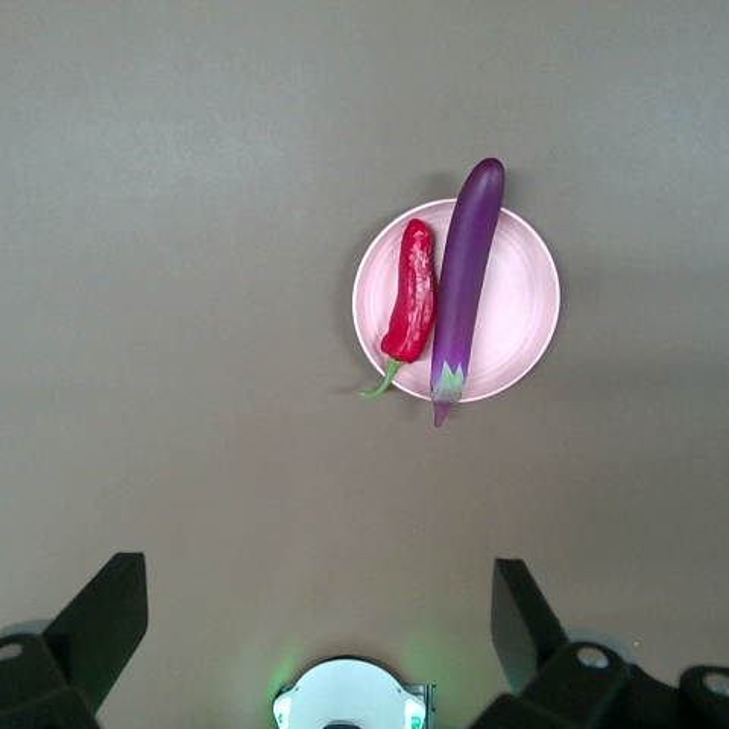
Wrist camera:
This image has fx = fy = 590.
To slide the purple eggplant toward the centre of the photo, which side of it should you push on, left or right?
A: left
B: right
-> B
If you push the pink plate at pixel x=520, y=296 toward the centre of the photo, on which side of it are you, right or left?
A: left
B: right
-> B
If the camera swivels sideways, in which direction, right or left, does the purple eggplant get centred before it is lost?
A: left
B: right
-> B
